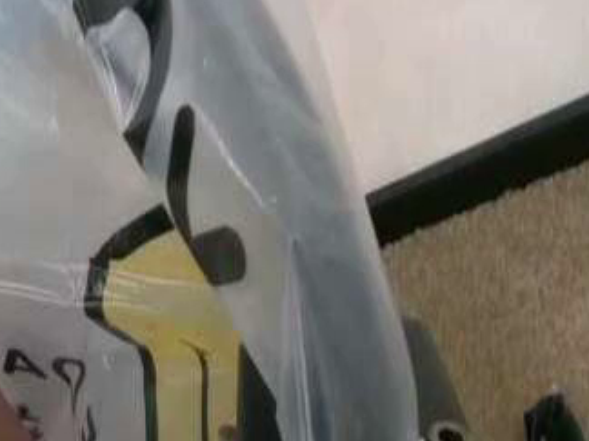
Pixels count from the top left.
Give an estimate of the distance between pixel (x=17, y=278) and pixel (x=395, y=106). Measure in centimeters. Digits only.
36.6
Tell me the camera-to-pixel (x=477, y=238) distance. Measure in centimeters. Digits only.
51.0
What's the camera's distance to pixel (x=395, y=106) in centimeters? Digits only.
46.6
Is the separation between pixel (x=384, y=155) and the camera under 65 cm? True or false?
True
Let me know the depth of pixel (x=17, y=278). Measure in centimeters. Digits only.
13.9
